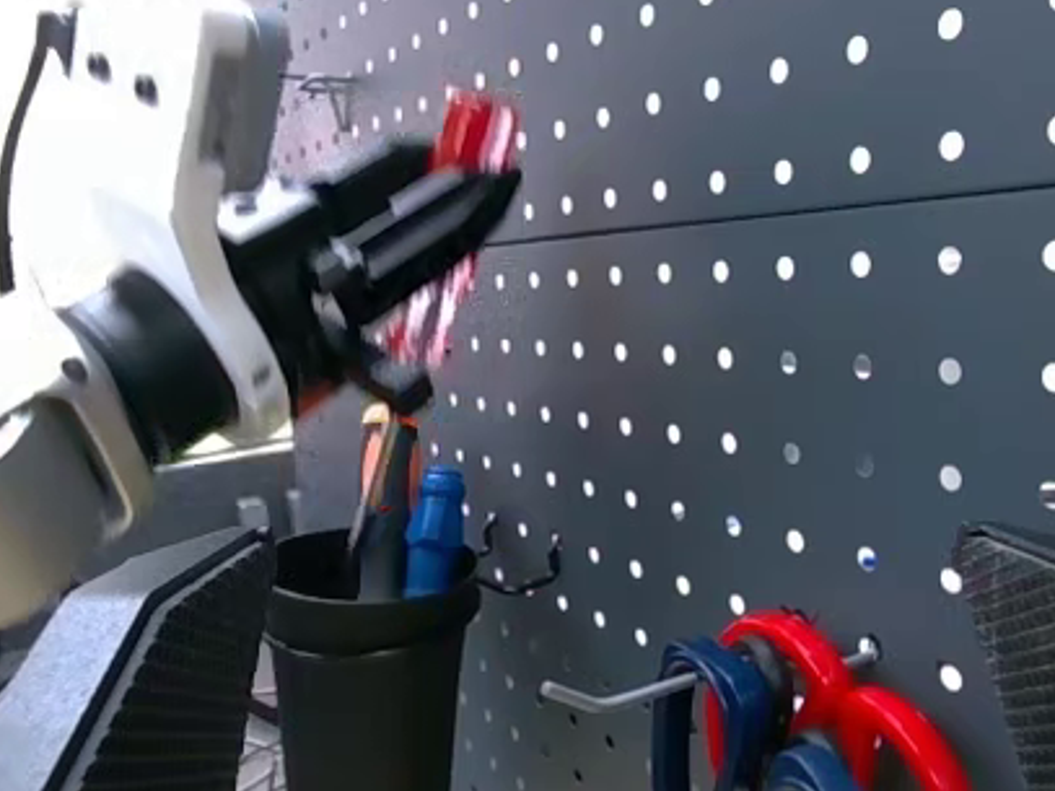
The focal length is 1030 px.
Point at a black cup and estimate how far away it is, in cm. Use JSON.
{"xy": [361, 670], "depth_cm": 33.5}
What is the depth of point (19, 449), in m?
0.21
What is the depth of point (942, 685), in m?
0.23
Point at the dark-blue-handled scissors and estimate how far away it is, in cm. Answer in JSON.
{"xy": [771, 781], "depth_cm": 22.4}
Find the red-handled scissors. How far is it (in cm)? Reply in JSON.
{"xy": [856, 711], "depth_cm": 22.9}
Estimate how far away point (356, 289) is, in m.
0.26
